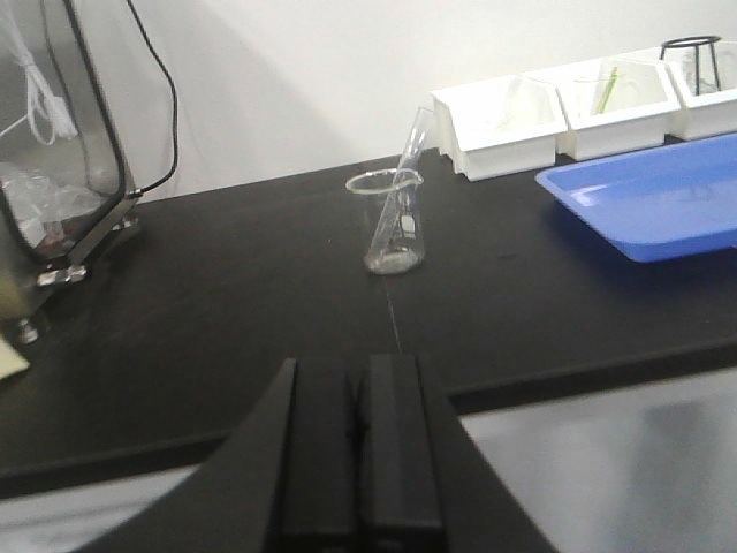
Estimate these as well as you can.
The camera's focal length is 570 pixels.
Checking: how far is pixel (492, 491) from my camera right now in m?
About 0.076 m
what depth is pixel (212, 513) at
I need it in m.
About 0.070 m
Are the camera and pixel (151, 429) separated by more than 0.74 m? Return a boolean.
False
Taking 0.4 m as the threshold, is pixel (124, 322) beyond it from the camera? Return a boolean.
True
